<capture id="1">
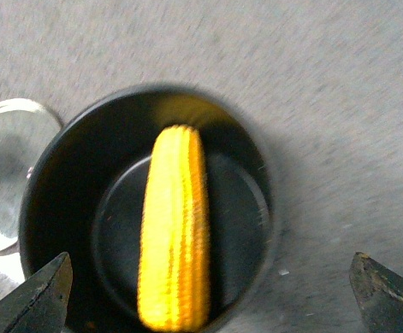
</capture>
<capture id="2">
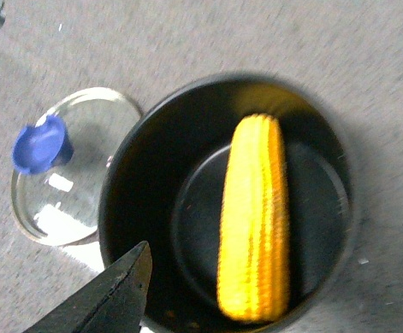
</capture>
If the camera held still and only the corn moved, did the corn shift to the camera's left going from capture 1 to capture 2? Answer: no
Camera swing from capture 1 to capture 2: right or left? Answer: left
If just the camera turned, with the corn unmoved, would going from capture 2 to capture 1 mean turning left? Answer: no
